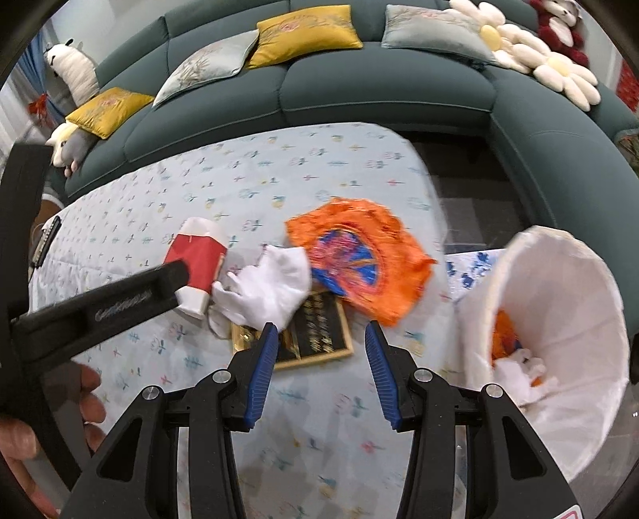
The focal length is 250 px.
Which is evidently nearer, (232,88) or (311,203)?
(311,203)

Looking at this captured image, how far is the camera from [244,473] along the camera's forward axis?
0.474 ft

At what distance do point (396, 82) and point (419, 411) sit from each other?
78.5 cm

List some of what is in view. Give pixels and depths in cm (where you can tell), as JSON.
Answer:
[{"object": "white-lined bin", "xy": [559, 319]}, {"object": "crumpled white glove", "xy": [267, 291], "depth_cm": 17.8}, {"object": "orange wrapper", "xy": [359, 260], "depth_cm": 20.5}, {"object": "gold-edged dark box", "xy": [315, 331], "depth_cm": 18.4}]

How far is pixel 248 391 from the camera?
7.5 centimetres

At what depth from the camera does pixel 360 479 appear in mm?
134

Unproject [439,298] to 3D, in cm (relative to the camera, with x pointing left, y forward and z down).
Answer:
(-9.9, 19.0, 2.5)

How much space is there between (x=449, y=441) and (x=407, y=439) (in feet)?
0.419

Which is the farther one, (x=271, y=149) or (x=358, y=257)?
(x=271, y=149)

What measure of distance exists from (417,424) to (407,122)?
2.716 feet

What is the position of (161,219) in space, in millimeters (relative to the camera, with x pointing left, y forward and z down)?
(226, 294, -69)

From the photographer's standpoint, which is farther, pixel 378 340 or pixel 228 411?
pixel 378 340

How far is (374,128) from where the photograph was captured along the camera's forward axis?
314 millimetres

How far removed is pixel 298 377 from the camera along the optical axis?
180mm

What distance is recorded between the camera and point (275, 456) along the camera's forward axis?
0.151 m

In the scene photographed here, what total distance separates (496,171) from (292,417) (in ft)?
3.729

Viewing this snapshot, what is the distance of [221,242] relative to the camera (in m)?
0.215

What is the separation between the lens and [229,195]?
287 millimetres
